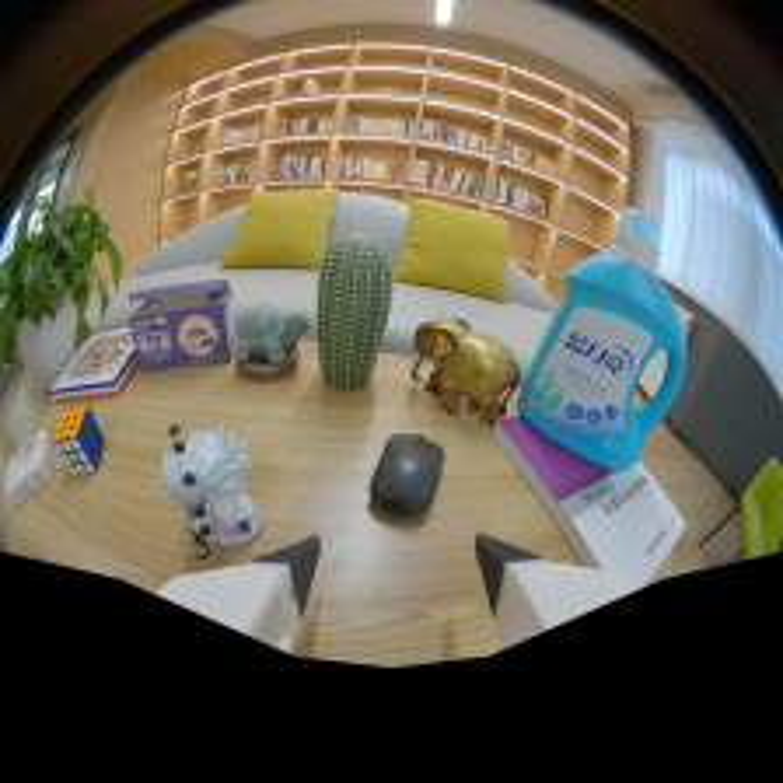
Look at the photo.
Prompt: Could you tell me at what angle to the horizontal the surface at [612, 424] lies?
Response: about 89°

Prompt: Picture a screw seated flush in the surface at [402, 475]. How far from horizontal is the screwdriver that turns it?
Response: about 82°

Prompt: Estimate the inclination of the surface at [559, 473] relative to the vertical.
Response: about 89°

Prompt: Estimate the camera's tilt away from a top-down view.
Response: about 54°

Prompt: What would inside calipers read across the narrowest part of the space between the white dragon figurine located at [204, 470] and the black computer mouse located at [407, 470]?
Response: about 9 cm

